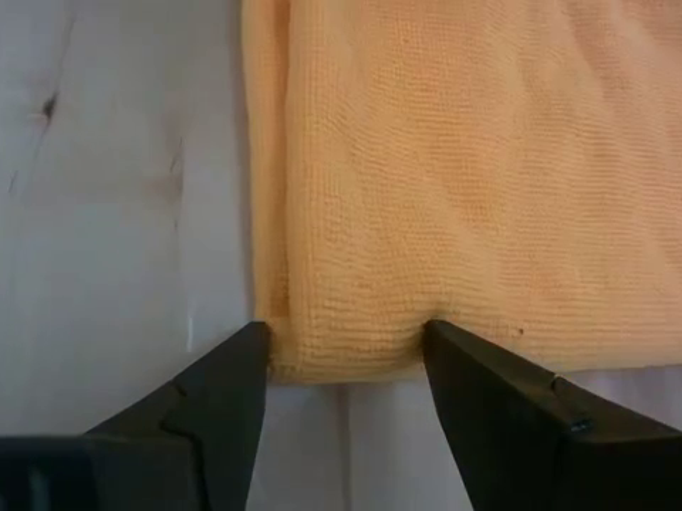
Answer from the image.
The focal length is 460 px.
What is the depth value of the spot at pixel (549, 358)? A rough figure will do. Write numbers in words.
Thirteen centimetres
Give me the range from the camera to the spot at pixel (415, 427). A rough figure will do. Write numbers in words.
Twelve centimetres
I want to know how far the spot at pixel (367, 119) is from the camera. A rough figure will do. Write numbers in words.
Thirteen centimetres
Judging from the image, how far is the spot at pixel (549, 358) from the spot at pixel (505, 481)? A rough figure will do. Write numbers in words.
Six centimetres
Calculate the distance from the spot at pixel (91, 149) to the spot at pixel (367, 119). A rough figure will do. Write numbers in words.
Seven centimetres
